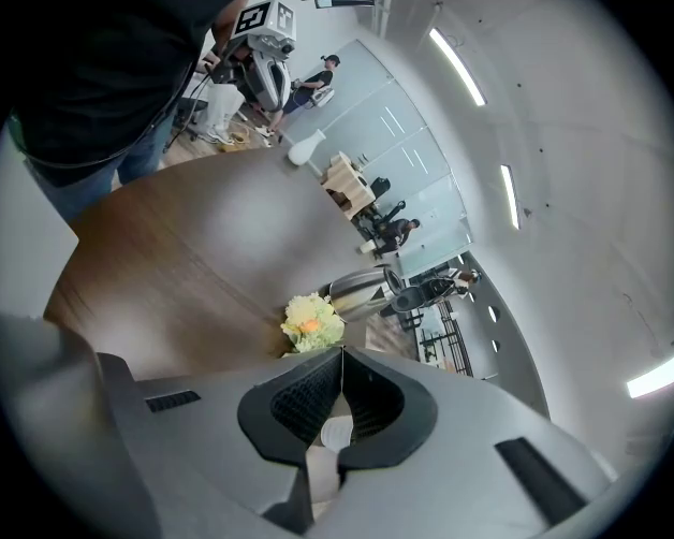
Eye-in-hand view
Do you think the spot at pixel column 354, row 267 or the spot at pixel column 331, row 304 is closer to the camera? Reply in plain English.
Between the spot at pixel column 331, row 304 and the spot at pixel column 354, row 267, the nearer to the camera turns out to be the spot at pixel column 331, row 304.

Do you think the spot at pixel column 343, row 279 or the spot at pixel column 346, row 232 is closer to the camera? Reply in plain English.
Between the spot at pixel column 346, row 232 and the spot at pixel column 343, row 279, the nearer to the camera turns out to be the spot at pixel column 343, row 279.

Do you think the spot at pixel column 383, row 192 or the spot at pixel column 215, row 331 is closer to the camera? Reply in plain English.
Between the spot at pixel column 215, row 331 and the spot at pixel column 383, row 192, the nearer to the camera turns out to be the spot at pixel column 215, row 331.

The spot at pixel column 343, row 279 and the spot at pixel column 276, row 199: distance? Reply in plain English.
A straight line from the spot at pixel column 343, row 279 to the spot at pixel column 276, row 199 would be 13.5 inches long.

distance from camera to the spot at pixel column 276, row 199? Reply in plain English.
Relative to the camera, the spot at pixel column 276, row 199 sits at a depth of 19.7 inches.

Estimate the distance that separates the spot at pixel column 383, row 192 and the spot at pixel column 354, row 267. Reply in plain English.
Measured in 3D, the distance from the spot at pixel column 383, row 192 to the spot at pixel column 354, row 267 is 94.6 inches.

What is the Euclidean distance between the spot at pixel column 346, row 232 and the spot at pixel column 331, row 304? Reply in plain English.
The spot at pixel column 346, row 232 and the spot at pixel column 331, row 304 are 18.7 inches apart.

